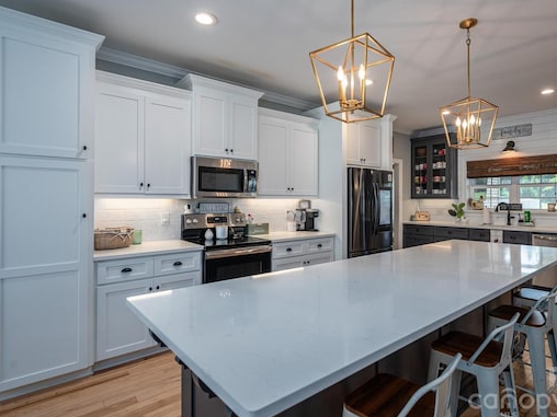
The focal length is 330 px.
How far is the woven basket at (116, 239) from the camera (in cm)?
285.2
